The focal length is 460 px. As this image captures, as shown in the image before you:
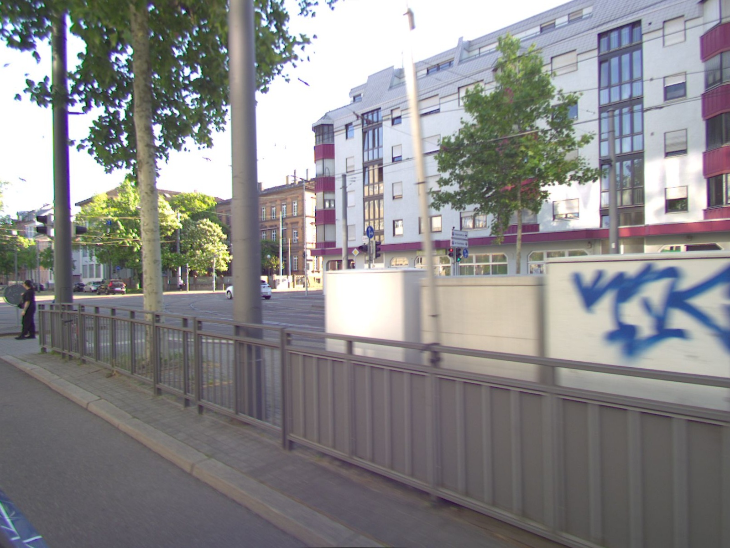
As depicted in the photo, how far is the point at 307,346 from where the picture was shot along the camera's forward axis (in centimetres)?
1160

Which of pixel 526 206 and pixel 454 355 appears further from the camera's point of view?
pixel 526 206

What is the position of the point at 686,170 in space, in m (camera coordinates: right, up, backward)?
(15.87, 4.97, -22.80)

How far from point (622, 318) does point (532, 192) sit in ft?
55.3

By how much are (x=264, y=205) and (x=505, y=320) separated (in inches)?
3031

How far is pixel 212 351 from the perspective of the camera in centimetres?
1039

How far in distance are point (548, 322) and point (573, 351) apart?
223 millimetres

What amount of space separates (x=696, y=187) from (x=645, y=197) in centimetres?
210

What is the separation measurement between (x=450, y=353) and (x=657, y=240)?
1917 centimetres

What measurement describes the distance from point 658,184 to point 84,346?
85.6 ft

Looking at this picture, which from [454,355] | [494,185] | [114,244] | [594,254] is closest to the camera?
[454,355]

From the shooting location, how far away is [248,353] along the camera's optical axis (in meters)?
9.84

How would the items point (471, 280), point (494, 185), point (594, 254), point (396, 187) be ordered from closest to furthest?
point (494, 185), point (594, 254), point (471, 280), point (396, 187)

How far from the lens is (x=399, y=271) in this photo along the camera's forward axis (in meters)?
34.7

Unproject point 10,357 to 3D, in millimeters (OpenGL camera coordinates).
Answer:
(-8199, -1869, -10354)

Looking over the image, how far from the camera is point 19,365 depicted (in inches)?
360

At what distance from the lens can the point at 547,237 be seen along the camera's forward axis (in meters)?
27.2

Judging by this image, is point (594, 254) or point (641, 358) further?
point (594, 254)

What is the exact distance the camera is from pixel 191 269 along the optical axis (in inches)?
2312

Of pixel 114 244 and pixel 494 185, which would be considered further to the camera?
pixel 114 244

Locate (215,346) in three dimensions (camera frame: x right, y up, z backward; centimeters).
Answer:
(-391, -183, -1181)

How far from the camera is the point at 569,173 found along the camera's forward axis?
1550 centimetres

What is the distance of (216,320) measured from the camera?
20.4m
